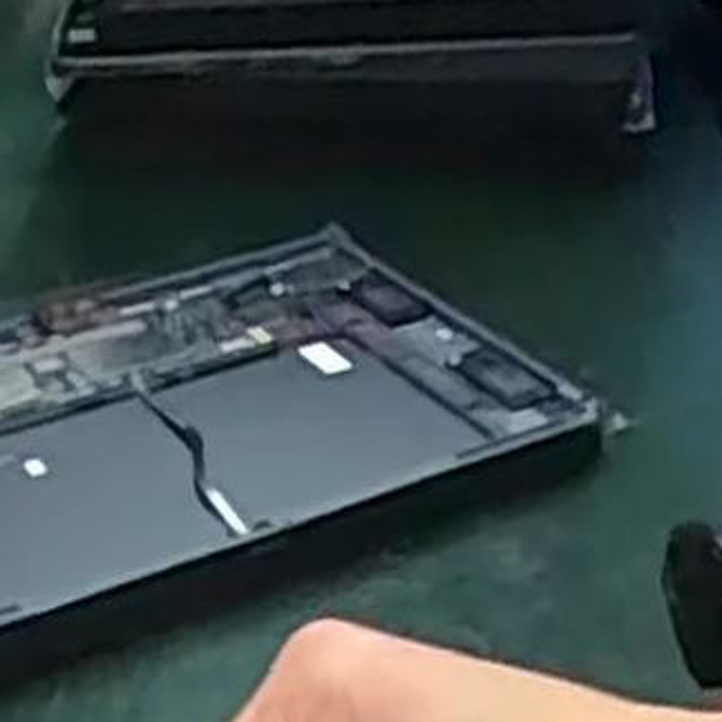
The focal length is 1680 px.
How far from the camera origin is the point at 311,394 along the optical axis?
57.1cm

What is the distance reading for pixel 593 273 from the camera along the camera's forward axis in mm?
729

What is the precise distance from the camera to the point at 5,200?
2.469 feet

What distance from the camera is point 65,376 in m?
0.576

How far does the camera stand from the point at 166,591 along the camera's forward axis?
47.0cm

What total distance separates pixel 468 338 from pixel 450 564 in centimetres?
11.2

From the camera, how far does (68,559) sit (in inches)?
18.75

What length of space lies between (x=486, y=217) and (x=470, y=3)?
90mm

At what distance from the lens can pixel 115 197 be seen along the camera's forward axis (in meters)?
0.755

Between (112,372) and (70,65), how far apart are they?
0.718 feet

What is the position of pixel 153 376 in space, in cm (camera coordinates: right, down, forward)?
(-7.1, 0.5, 57.5)

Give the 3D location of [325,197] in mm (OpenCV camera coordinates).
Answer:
(-16, -69, 730)

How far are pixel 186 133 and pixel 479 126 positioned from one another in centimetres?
12.6

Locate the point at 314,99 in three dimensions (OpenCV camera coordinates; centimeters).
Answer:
(-2.1, -11.1, 73.4)

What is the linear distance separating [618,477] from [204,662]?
14.7 centimetres

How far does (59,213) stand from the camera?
2.469 ft

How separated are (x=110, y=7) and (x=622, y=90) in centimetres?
22.6

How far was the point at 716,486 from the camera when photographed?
535mm
